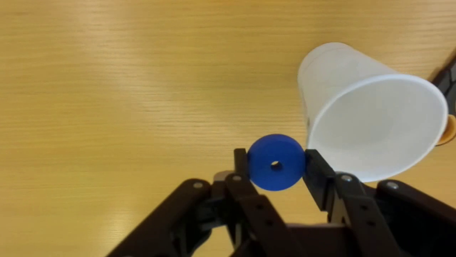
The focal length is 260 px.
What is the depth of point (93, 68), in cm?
26.4
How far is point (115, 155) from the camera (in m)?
0.331
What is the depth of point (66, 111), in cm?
29.4
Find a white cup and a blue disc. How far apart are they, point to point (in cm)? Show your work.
White cup: pixel (372, 116), depth ≈ 21.0 cm
Blue disc: pixel (276, 154), depth ≈ 16.0 cm
Difference across the image ≈ 8.9 cm
Depth difference = 21.0 − 16.0 = 5.0 cm
Straight-line distance = √(difference across the image² + depth difference²) = √(8.9² + 5.0²) = 10.2 cm
